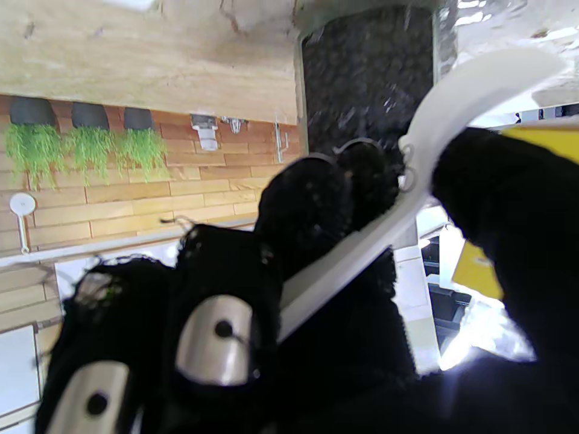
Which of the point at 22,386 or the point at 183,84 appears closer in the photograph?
the point at 183,84

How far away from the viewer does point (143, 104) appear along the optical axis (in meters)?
0.41

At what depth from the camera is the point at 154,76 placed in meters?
0.31

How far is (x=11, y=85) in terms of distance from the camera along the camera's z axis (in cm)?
30.3

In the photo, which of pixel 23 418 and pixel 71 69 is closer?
pixel 71 69

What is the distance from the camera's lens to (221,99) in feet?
1.36

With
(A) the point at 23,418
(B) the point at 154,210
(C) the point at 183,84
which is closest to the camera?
(C) the point at 183,84

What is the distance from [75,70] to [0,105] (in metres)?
0.27

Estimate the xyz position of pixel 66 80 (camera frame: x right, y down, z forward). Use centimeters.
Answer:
(-21.9, -13.4, 30.1)

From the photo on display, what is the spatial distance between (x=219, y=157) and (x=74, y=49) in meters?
0.48

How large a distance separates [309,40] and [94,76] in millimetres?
210

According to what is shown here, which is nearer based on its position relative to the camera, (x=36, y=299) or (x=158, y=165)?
(x=36, y=299)

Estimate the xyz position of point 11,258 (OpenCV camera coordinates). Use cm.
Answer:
(-39.9, 6.0, 43.3)

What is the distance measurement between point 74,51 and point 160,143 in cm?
37.9

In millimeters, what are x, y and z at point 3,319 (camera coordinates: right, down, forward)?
(-402, 145, 421)

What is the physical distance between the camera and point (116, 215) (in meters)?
0.54

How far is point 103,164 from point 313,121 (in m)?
0.44

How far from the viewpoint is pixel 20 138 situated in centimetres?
44.6

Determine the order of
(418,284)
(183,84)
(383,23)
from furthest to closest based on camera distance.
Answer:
(418,284) > (183,84) > (383,23)

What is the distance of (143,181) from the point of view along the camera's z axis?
58.4 cm

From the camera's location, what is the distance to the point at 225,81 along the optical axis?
34.5 centimetres

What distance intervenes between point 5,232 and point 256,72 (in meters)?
0.42

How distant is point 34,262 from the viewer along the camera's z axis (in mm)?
452
